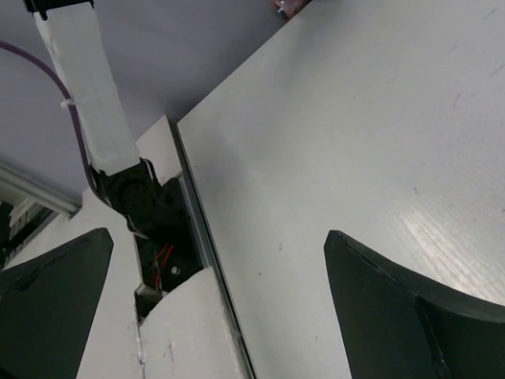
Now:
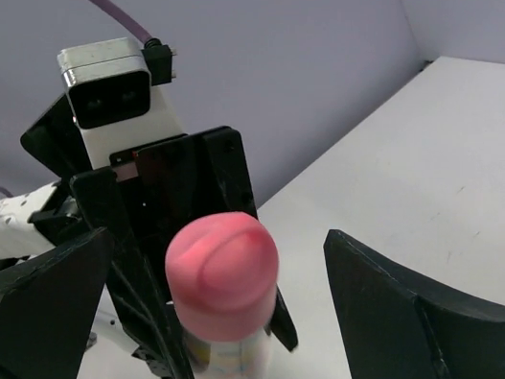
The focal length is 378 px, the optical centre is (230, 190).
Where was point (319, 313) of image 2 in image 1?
[295, 171]
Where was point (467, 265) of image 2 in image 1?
[476, 108]
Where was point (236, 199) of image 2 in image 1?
moved
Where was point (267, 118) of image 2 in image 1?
out of view
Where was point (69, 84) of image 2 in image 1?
moved
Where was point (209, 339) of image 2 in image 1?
out of view
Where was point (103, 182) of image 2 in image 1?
moved
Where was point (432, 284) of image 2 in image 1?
on the gripper
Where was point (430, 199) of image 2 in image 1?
[447, 30]
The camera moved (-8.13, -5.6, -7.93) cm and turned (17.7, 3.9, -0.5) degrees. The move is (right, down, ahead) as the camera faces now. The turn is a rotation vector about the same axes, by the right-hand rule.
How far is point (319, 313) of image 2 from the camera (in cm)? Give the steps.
In image 1: (295, 171)
Lens distortion: small
With the camera's turn undone = (295, 171) rotated by (-17.7, -3.9, 0.5) degrees = (270, 290)
Shift in x = 270 - 319 = -49 px
Pixels from centre = 270 - 230 = 40 px
Depth = (focal length * move right - pixels from centre * move ahead) / shift = (378 * (-8.13) - 40 * (-7.93)) / (-49) = (-3073.14 - (-317.2)) / (-49) = -2755.94 / (-49) = 56.2 cm
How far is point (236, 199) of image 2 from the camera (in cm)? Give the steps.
In image 1: it moved, so can't triangulate
Depth by eye ~ 21.3 cm
